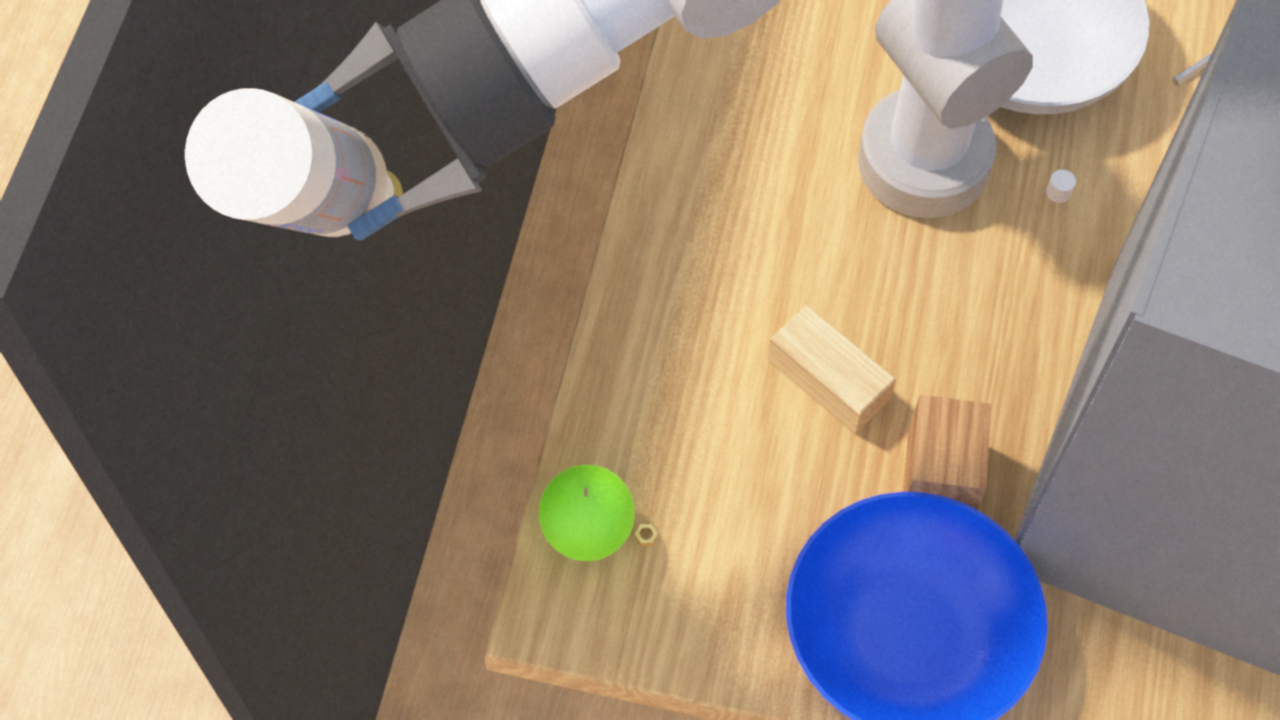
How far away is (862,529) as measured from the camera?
1.217 m

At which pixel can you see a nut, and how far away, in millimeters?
(648, 529), 1237 millimeters

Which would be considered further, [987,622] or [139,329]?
[987,622]

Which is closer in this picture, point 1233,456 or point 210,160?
point 210,160

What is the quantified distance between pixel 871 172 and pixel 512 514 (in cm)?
79.8

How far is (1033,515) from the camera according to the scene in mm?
1160

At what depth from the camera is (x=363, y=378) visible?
1567mm

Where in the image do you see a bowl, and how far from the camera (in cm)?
(916, 611), 121.3 cm

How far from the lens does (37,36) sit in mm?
2297

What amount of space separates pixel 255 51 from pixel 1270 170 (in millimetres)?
580

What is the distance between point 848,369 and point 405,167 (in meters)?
0.478

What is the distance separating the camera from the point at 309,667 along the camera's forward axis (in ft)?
5.199

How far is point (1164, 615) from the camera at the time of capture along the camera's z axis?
1.195 meters

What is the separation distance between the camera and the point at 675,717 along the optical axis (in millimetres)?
1918

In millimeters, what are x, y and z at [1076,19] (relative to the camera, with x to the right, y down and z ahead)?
(327, -255, 1424)

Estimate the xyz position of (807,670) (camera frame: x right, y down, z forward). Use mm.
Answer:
(102, 189, 1156)

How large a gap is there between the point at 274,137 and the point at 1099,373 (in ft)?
1.444

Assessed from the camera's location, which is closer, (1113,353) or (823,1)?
(1113,353)

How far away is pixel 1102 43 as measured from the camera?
1409 mm
